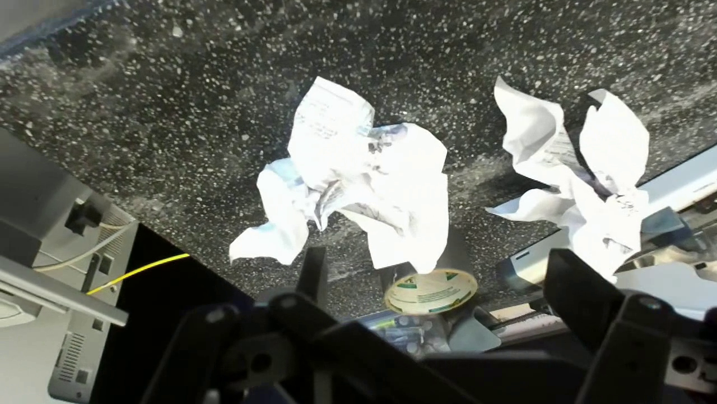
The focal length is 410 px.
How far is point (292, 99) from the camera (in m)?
0.244
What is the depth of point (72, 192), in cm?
63.9
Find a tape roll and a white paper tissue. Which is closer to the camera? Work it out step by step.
Tape roll: at (429, 293), depth ≈ 36.0 cm
White paper tissue: at (359, 171), depth ≈ 25.5 cm
Compare the depths: 25.5 < 36.0
Closer: white paper tissue
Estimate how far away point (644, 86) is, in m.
0.264
